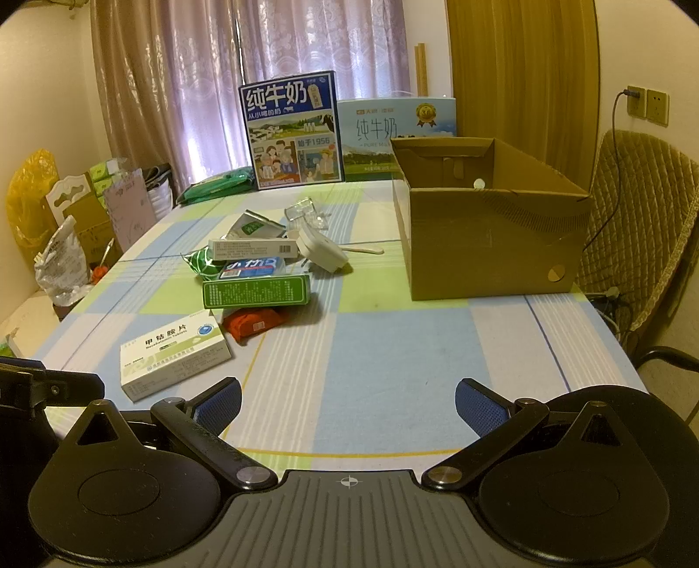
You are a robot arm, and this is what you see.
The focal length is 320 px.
### Which of point (337, 344) and point (227, 408) is at the greater distance from the camera?
Of point (337, 344) and point (227, 408), the more remote from the camera is point (337, 344).

### how far away is point (111, 313) from the camera in this shot
Give it in cm.
In this image, the depth of point (111, 313) is roughly 41.6 cm.

### Quick one: depth of point (534, 178), in cm?
Point (534, 178) sits 41.0 cm from the camera.

### Can you tell me whether point (402, 133) or point (304, 446) is closer to the camera?
Between point (402, 133) and point (304, 446), the one closer to the camera is point (304, 446).

### Point (402, 133) from point (534, 178), distance, in cm?
The distance from point (402, 133) to point (534, 178) is 36.4 cm.

